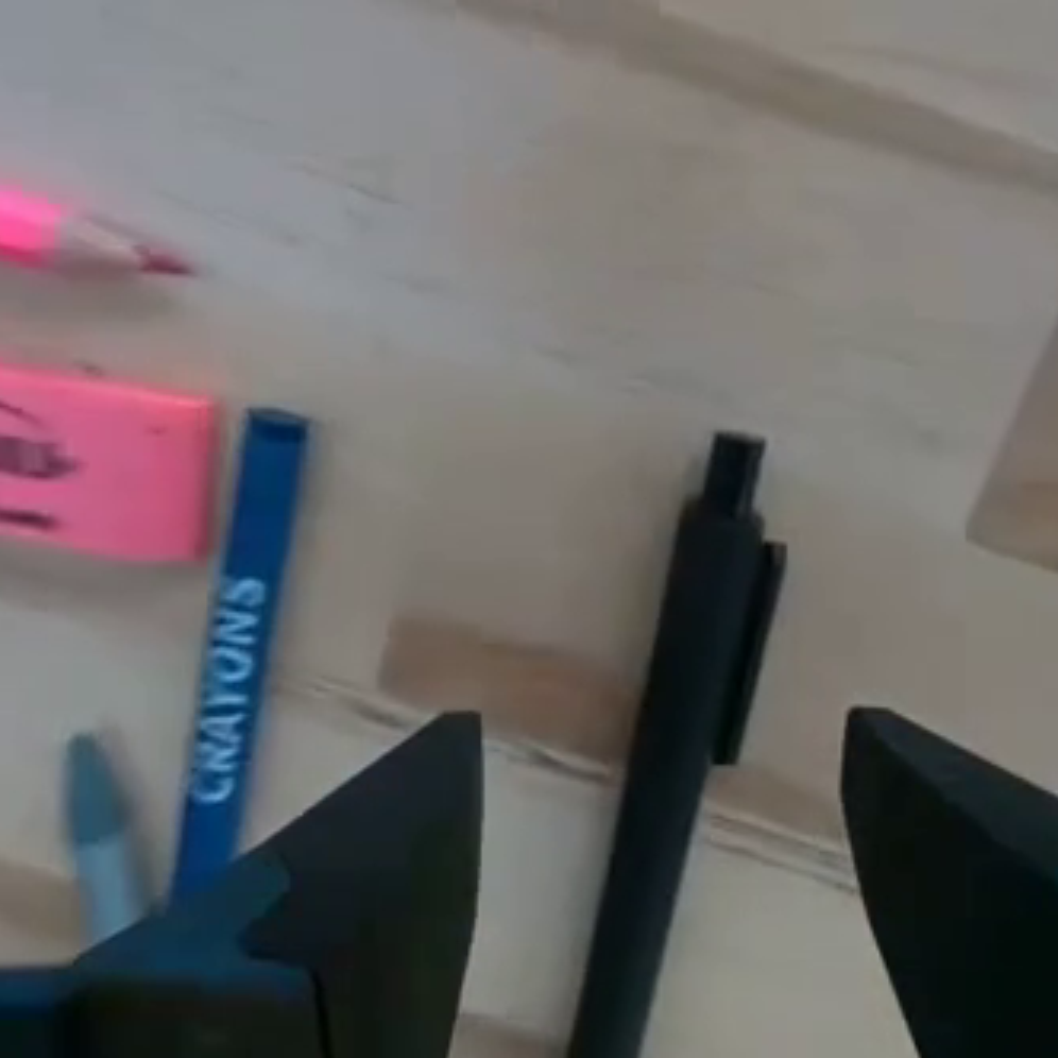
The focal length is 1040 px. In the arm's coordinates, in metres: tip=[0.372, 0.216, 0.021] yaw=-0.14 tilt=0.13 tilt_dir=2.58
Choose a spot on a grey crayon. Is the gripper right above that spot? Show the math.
Grey crayon: at (97, 826)
Spot straight below the gripper: (680, 680)
Offset right in the image ≈ -0.078 m
Offset up in the image ≈ -0.024 m
Image right, in the arm's axes = (cos(yaw), sin(yaw)) = (cos(-0.14), sin(-0.14)) = (0.990, -0.140)
Image up, in the arm's axes = (-sin(yaw), cos(yaw)) = (0.140, 0.990)
Move = offset right × image right + offset up × image up = -0.078 × (0.990, -0.140) + (-0.024) × (0.140, 0.990) = (-0.081, -0.013) m
Goal = tip + move = (0.372, 0.216) + (-0.081, -0.013) = (0.291, 0.203) m
Distance to move = √((-0.081)² + (-0.013)²) = 0.082 m
Lined up (within 0.02 m)? 0.082 ≥ 0.02, so no
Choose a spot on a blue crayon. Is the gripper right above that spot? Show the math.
Blue crayon: at (234, 651)
Spot straight below the gripper: (680, 680)
Offset right in the image ≈ -0.055 m
Offset up in the image ≈ 0.003 m
Image right, in the arm's axes = (cos(yaw), sin(yaw)) = (cos(-0.14), sin(-0.14)) = (0.990, -0.140)
Image up, in the arm's axes = (-sin(yaw), cos(yaw)) = (0.140, 0.990)
Move = offset right × image right + offset up × image up = -0.055 × (0.990, -0.140) + 0.003 × (0.140, 0.990) = (-0.054, 0.011) m
Goal = tip + move = (0.372, 0.216) + (-0.054, 0.011) = (0.318, 0.227) m
Distance to move = √((-0.054)² + 0.011²) = 0.055 m
Lined up (within 0.02 m)? 0.055 ≥ 0.02, so no
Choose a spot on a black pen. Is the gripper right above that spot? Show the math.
Black pen: at (670, 750)
Spot straight below the gripper: (680, 680)
Offset right in the image ≈ -0.001 m
Offset up in the image ≈ -0.009 m
Image right, in the arm's axes = (cos(yaw), sin(yaw)) = (cos(-0.14), sin(-0.14)) = (0.990, -0.140)
Image up, in the arm's axes = (-sin(yaw), cos(yaw)) = (0.140, 0.990)
Move = offset right × image right + offset up × image up = -0.001 × (0.990, -0.140) + (-0.009) × (0.140, 0.990) = (-0.002, -0.009) m
Goal = tip + move = (0.372, 0.216) + (-0.002, -0.009) = (0.370, 0.207) m
Distance to move = √((-0.002)² + (-0.009)²) = 0.009 m
Lined up (within 0.02 m)? 0.009 < 0.02, so yes
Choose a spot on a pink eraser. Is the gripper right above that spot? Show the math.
Pink eraser: at (1, 431)
Spot straight below the gripper: (680, 680)
Offset right in the image ≈ -0.083 m
Offset up in the image ≈ 0.030 m
Image right, in the arm's axes = (cos(yaw), sin(yaw)) = (cos(-0.14), sin(-0.14)) = (0.990, -0.140)
Image up, in the arm's axes = (-sin(yaw), cos(yaw)) = (0.140, 0.990)
Move = offset right × image right + offset up × image up = -0.083 × (0.990, -0.140) + 0.030 × (0.140, 0.990) = (-0.078, 0.041) m
Goal = tip + move = (0.372, 0.216) + (-0.078, 0.041) = (0.294, 0.257) m
Distance to move = √((-0.078)² + 0.041²) = 0.088 m
Lined up (within 0.02 m)? 0.088 ≥ 0.02, so no
